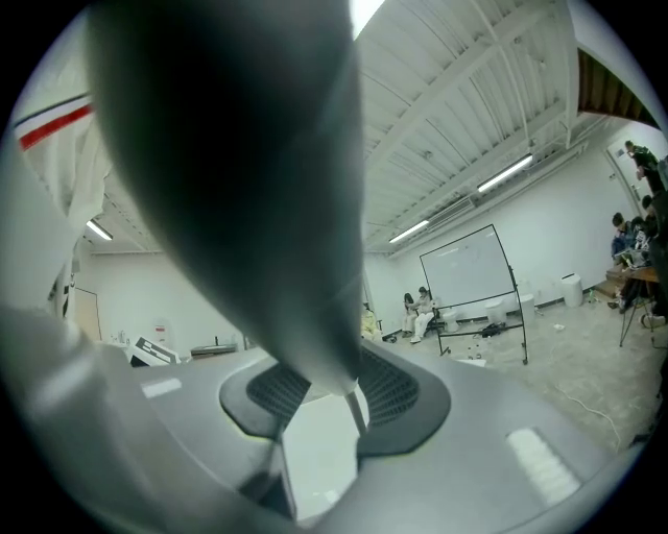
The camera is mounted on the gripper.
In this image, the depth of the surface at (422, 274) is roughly 14.1 feet.
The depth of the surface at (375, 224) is 11.5 feet.
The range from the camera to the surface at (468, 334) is 5.5 feet.
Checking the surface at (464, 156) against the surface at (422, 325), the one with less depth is the surface at (464, 156).
